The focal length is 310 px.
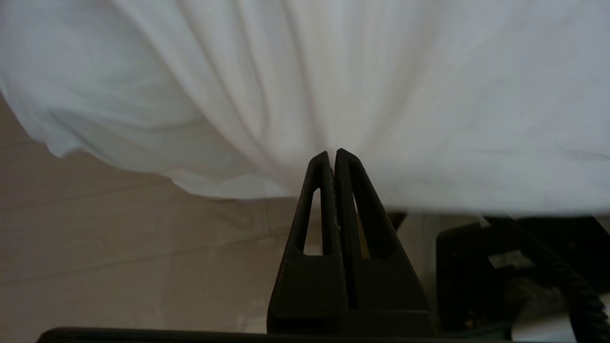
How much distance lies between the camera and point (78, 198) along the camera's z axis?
83.9cm

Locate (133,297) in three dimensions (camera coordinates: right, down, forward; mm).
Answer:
(-439, 304, 774)

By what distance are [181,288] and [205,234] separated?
5.73 inches

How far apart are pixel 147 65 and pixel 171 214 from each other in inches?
23.58

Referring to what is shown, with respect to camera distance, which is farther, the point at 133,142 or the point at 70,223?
the point at 70,223

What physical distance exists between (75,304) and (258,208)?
0.524 metres

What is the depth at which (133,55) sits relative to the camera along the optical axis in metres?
0.289

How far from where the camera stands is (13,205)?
0.846 metres

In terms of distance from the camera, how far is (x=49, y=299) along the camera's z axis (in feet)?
2.573

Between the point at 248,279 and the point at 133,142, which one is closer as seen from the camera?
the point at 133,142

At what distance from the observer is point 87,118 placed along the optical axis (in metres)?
0.300

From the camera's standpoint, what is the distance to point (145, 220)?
81.4 cm

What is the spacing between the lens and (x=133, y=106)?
302 mm

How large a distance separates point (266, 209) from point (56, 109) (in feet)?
1.790

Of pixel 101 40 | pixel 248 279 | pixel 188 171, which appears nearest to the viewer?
pixel 101 40

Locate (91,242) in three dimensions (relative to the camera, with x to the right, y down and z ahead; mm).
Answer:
(-571, 174, 810)

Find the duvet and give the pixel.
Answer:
(381, 95)

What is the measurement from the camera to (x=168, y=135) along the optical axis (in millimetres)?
332
